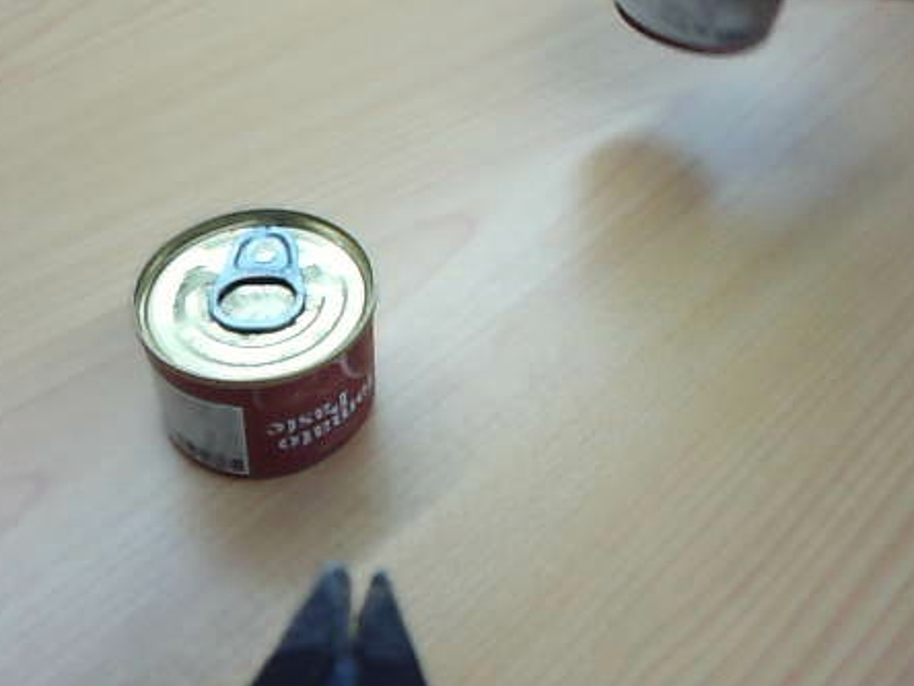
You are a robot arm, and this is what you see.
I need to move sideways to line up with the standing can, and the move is 32 mm to the left.
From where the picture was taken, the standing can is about 203 mm away.
